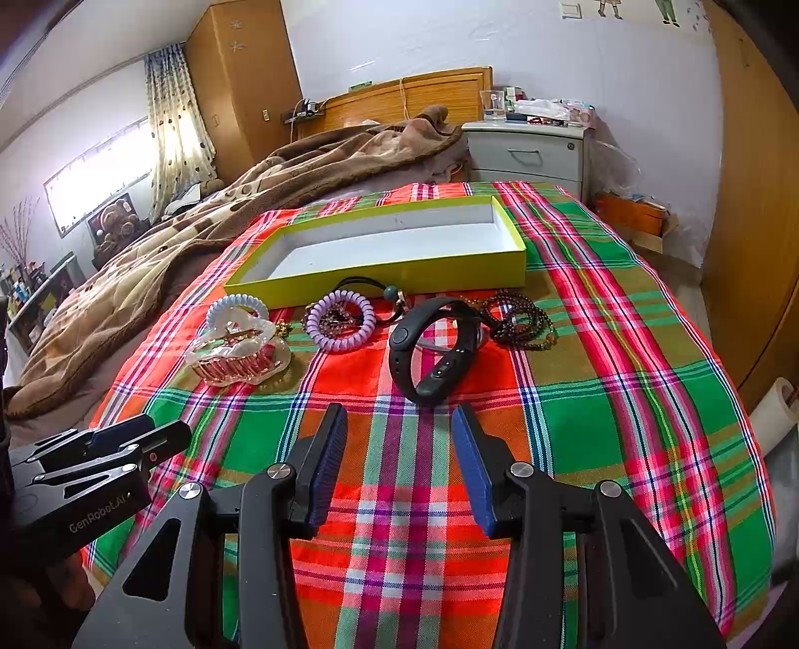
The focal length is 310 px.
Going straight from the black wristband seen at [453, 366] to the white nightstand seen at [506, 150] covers 937 millimetres.
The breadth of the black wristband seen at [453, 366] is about 60 millimetres.
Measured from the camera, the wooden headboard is 1052 millimetres away.
